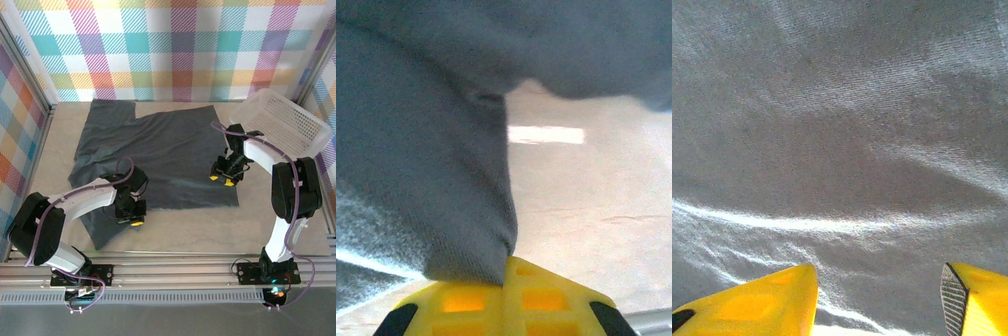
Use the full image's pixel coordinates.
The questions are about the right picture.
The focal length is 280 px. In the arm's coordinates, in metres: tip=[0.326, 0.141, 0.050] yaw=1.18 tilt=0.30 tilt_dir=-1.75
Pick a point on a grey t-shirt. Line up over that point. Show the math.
Grey t-shirt: pixel (878, 143)
Spot straight below the gripper: (904, 206)
Gap right in the image ≈ -0.012 m
Gap up in the image ≈ 0.030 m
Image right, in the arm's axes = (cos(yaw), sin(yaw)) = (cos(1.18), sin(1.18)) = (0.381, 0.925)
Image up, in the arm's axes = (-sin(yaw), cos(yaw)) = (-0.925, 0.381)
Move = gap right · image right + gap up · image up = -0.012 · (0.381, 0.925) + 0.030 · (-0.925, 0.381) = (-0.032, 0.000) m
New position = tip + move = (0.326, 0.141) + (-0.032, 0.000) = (0.294, 0.141) m
Length of the move = √((-0.032)² + 0.000²) = 0.032 m
Lined up already (within 0.02 m)? 0.032 ≥ 0.02, so no
